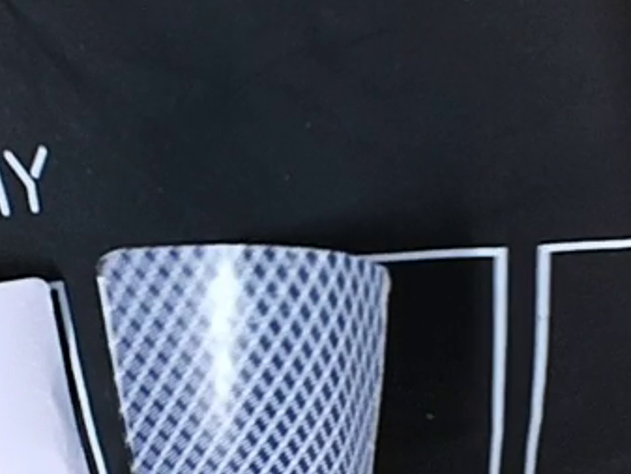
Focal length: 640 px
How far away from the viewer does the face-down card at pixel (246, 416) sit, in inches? 3.6 in
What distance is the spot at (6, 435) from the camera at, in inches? 4.2 in
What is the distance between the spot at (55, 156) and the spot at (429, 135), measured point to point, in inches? 2.4 in
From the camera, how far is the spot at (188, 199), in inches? 4.0 in
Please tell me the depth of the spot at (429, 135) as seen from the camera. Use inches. 4.0 in
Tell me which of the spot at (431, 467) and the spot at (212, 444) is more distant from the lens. the spot at (431, 467)
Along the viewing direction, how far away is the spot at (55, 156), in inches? 3.9 in
